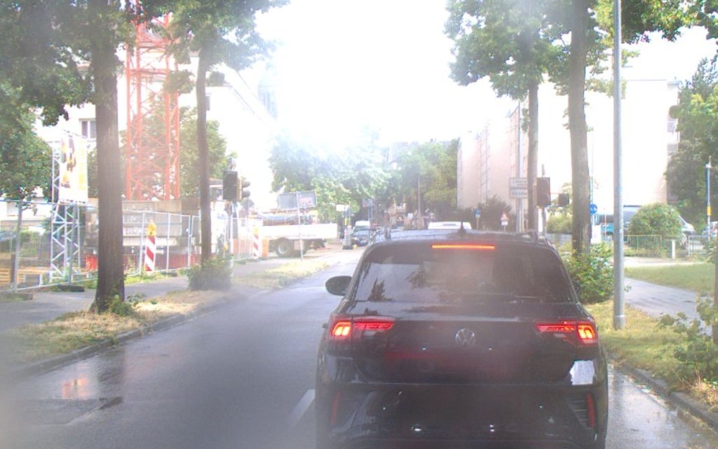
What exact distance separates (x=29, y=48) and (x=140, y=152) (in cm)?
3808

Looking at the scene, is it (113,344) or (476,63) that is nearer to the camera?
(113,344)

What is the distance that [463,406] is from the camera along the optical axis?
6.20 meters

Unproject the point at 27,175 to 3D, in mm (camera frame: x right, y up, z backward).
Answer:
(-19497, 2735, -69429)

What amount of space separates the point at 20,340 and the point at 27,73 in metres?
4.16

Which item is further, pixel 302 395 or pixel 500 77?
pixel 500 77

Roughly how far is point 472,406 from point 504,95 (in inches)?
1157

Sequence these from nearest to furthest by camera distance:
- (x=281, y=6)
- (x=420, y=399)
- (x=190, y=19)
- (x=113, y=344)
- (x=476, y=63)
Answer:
(x=420, y=399), (x=113, y=344), (x=190, y=19), (x=281, y=6), (x=476, y=63)

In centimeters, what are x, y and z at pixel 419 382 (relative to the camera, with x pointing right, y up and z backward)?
(34, -84, -636)

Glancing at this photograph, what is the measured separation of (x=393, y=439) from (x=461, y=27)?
29276mm

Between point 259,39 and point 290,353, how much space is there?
755 inches

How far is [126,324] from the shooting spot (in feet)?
61.5

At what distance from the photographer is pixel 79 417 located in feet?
33.6

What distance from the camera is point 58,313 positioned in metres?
21.1

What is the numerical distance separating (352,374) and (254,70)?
21288mm

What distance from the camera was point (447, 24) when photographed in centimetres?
3477

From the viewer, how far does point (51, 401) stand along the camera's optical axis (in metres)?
11.2

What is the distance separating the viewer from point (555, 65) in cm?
3457

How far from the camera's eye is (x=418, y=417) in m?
6.31

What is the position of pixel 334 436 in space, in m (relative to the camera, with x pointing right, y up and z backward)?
(-0.13, -1.12, -6.34)

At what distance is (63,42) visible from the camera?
711 inches

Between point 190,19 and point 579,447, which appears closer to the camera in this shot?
point 579,447

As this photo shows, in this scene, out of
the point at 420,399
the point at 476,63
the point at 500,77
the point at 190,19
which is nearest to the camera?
the point at 420,399
